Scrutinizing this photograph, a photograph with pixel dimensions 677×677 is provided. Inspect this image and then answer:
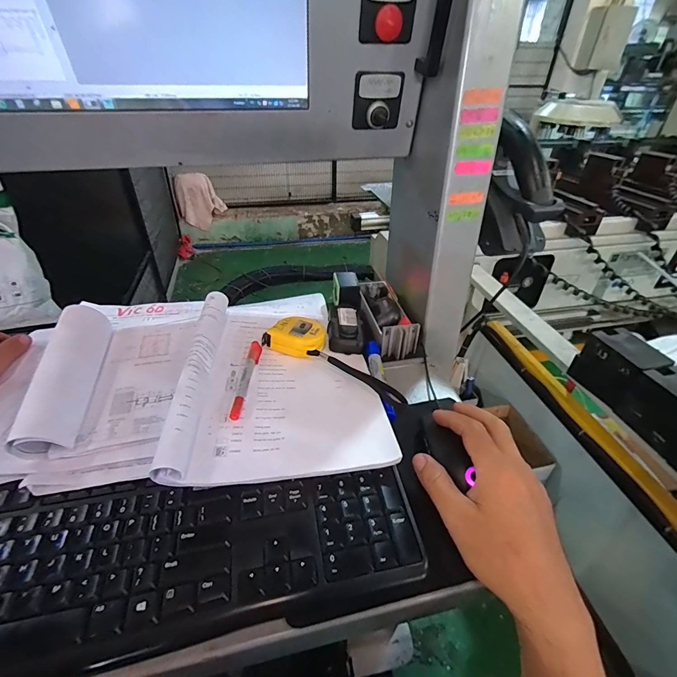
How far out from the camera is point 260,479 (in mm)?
316

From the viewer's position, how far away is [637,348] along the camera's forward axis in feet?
2.82

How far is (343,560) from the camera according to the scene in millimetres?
277

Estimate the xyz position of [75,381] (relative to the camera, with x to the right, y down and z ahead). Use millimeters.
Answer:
(-289, 47, 395)

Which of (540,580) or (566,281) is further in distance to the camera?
(566,281)

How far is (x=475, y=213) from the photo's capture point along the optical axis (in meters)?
0.45

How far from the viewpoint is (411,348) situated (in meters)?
0.50

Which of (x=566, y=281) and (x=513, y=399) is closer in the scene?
(x=513, y=399)

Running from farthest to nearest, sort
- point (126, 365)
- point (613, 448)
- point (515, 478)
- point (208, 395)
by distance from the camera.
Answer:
1. point (613, 448)
2. point (126, 365)
3. point (208, 395)
4. point (515, 478)

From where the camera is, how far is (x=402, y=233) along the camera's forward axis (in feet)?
1.86

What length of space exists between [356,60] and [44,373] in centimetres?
48.4

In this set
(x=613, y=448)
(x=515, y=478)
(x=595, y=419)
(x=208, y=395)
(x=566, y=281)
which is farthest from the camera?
(x=566, y=281)

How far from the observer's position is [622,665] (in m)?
1.01

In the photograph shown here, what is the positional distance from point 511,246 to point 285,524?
0.43 meters

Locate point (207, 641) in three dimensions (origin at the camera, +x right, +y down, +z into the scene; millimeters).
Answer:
(-92, 214, 253)

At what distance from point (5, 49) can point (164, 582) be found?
0.49 m

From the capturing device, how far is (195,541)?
28.7 cm

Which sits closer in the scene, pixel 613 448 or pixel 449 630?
pixel 613 448

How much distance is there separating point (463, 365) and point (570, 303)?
73.91 inches

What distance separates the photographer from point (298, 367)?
1.481ft

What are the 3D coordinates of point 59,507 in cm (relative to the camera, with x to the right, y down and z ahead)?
(-23.8, 14.4, 30.7)

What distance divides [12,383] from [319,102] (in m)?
0.51

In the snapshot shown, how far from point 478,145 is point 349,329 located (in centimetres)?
26.7
